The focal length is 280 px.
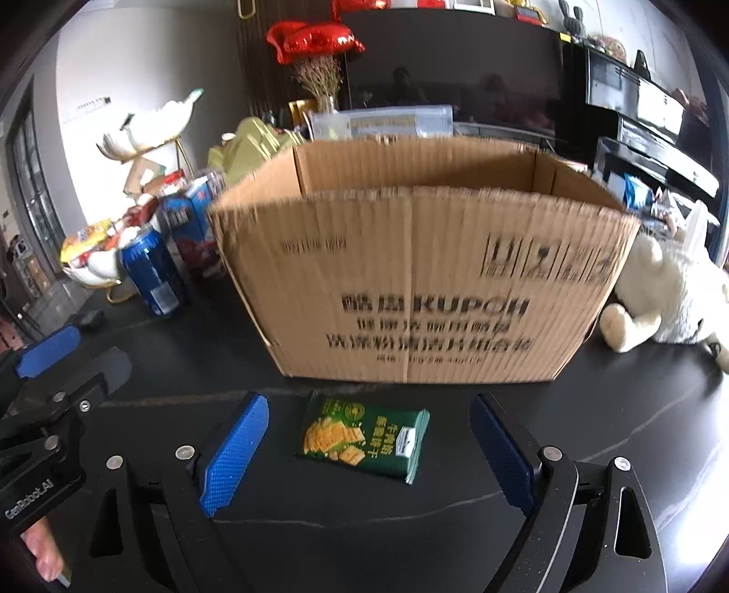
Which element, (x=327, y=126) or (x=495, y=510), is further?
(x=327, y=126)

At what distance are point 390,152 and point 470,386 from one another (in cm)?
20.7

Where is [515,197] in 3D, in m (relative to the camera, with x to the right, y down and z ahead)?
(0.061, -0.049, 0.098)

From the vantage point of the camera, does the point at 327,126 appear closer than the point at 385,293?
No

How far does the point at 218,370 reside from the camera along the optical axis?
0.235 meters

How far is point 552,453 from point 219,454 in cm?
10.2

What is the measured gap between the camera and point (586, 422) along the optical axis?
0.162m

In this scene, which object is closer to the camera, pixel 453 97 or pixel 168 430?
pixel 168 430

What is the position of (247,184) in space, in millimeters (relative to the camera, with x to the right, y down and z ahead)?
(-78, -83, 154)

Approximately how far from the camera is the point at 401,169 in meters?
0.227

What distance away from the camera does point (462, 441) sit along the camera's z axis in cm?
17.4

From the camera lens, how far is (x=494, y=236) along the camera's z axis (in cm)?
11.2

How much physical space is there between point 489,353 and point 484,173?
0.530 feet

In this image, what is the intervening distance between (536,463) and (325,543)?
0.464 feet

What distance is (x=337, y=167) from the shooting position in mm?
231

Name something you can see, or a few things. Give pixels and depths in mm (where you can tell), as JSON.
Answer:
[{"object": "dark bench", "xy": [592, 410], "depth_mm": 168}, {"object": "green cracker packet", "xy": [364, 435], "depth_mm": 174}, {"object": "open cardboard box", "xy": [410, 273], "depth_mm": 133}, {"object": "white plush toy", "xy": [670, 297]}]

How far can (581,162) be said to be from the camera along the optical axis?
0.992m

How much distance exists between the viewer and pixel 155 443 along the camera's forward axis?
0.177m
